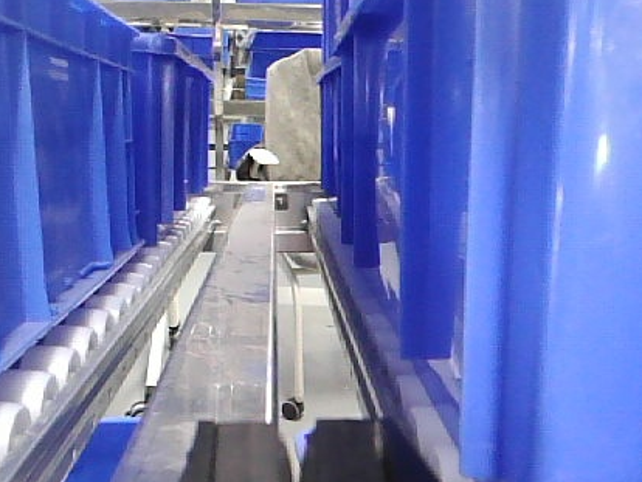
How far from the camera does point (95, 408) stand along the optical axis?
38.9 cm

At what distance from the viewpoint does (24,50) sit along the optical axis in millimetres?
327

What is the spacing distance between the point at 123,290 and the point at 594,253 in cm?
38.3

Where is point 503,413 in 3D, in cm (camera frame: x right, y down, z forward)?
(5.0, 4.8, 21.3)

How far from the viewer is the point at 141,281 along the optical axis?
0.55 m

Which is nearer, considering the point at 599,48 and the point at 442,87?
the point at 599,48

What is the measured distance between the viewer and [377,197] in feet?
1.57

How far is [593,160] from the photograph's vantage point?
0.575ft

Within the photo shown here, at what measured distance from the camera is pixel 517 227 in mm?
199

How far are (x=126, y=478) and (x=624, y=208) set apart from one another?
0.16 metres

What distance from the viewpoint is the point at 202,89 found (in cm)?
92.1

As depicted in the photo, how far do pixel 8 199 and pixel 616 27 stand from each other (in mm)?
253

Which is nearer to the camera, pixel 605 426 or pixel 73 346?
pixel 605 426

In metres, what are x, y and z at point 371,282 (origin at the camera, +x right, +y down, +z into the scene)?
(0.035, 0.029, 0.526)

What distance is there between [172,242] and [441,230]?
415 mm

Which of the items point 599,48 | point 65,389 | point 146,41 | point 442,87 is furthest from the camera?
point 146,41

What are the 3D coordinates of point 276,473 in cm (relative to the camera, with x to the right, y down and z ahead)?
(-0.6, 3.0, 9.6)

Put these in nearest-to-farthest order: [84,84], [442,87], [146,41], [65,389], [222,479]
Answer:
[222,479] < [442,87] < [65,389] < [84,84] < [146,41]

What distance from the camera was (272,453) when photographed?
0.10 m

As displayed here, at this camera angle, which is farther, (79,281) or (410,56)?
(79,281)

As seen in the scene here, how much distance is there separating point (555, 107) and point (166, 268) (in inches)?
18.78

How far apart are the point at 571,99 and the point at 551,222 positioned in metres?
0.03

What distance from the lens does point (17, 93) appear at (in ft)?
1.08
